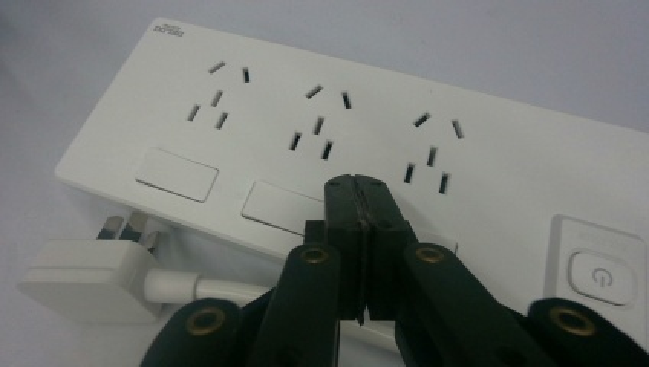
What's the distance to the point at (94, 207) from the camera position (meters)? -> 0.15 meters
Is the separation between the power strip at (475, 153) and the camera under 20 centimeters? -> yes
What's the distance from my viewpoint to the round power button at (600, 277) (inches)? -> 4 inches
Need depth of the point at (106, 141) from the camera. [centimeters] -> 13 centimeters
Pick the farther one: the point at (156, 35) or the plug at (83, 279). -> the point at (156, 35)
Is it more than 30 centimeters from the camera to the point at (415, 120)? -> no
